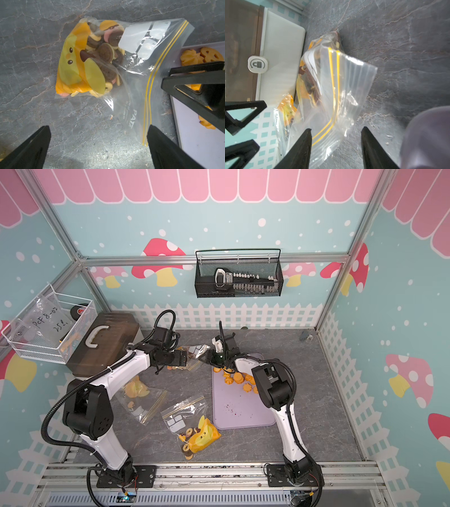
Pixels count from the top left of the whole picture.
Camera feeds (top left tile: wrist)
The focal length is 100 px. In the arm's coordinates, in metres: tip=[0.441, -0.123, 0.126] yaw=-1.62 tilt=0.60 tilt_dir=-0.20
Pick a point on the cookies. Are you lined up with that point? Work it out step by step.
Cookies: at (106, 52)
Where the gripper would land, going straight down: (92, 108)
Offset right in the picture ≈ 0.019 m
Offset up in the picture ≈ 0.088 m
Picture right, in the arm's axes = (cos(yaw), sin(yaw)) = (cos(-1.62), sin(-1.62)) = (-0.049, -0.999)
Picture up, in the arm's axes = (-sin(yaw), cos(yaw)) = (0.999, -0.049)
Move = offset right * picture right + offset up * picture up = 0.019 * (-0.049, -0.999) + 0.088 * (0.999, -0.049) = (0.087, -0.023) m
New position = tip + move = (0.441, -0.123) + (0.087, -0.023) = (0.528, -0.146) m
Distance to move = sqrt(0.087^2 + (-0.023)^2) = 0.090 m
Lined up (within 0.02 m)? 0.090 >= 0.02, so no
